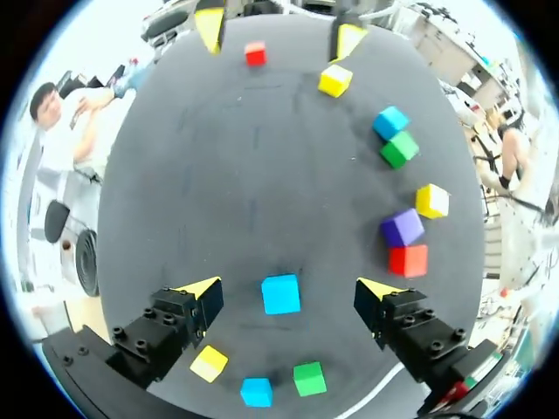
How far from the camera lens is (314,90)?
21.5cm

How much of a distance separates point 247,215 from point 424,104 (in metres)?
0.35

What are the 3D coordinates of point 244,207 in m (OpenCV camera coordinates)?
(-0.046, -0.006, 0.189)

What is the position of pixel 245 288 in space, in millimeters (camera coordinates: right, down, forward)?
(-44, 78, 176)

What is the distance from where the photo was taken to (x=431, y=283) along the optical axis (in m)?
0.17

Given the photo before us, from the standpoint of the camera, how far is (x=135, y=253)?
0.18m

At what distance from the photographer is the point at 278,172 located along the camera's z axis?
19.5 centimetres

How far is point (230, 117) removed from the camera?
20.9 cm

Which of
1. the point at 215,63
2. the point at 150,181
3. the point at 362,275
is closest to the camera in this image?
the point at 362,275

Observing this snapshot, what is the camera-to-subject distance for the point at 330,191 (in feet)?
0.63

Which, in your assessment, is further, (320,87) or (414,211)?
(320,87)

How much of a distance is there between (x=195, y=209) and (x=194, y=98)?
183 millimetres

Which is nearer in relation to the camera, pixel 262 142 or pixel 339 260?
pixel 339 260

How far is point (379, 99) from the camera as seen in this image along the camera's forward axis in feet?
0.70

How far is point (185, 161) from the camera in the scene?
0.20m

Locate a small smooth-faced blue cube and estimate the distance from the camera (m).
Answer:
(279, 294), 0.147 m

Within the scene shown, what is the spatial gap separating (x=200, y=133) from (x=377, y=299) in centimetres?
25.2

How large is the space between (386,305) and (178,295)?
9.3 centimetres
